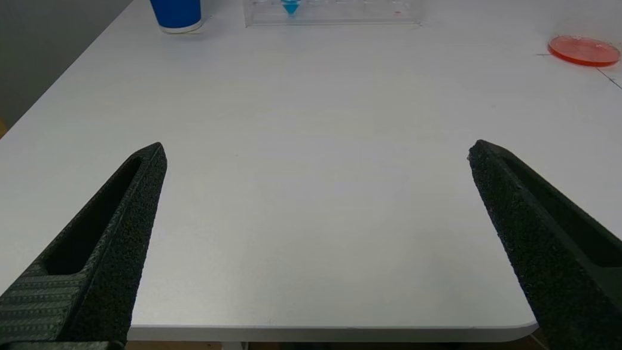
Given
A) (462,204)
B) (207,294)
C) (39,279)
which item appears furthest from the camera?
(462,204)

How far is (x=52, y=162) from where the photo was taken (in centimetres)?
30.9

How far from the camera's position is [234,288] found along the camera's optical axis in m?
0.23

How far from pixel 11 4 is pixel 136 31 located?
463mm

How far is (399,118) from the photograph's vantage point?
0.35 metres

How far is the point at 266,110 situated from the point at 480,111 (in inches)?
7.83

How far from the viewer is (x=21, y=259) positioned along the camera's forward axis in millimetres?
241

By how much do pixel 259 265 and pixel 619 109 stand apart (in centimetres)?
35.3

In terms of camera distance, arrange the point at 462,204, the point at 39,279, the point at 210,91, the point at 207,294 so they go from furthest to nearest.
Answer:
1. the point at 210,91
2. the point at 462,204
3. the point at 207,294
4. the point at 39,279

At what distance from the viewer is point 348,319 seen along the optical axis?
214 millimetres

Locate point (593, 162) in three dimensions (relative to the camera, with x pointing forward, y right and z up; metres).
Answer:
(0.308, 0.219, 0.010)

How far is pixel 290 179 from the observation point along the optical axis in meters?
0.30

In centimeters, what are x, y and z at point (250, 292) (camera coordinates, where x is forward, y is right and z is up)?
(22.6, -3.5, -6.9)

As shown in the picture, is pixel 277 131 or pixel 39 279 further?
pixel 277 131

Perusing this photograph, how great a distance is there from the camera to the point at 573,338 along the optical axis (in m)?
0.08

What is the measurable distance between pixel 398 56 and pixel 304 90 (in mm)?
129

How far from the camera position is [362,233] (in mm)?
258

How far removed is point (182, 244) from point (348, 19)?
1.307 ft

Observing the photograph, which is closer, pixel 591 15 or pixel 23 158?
pixel 23 158

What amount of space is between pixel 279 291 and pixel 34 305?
0.17 metres

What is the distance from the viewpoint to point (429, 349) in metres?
0.23

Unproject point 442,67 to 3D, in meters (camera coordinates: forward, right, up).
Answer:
(0.426, 0.143, 0.118)

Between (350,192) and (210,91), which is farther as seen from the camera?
(210,91)
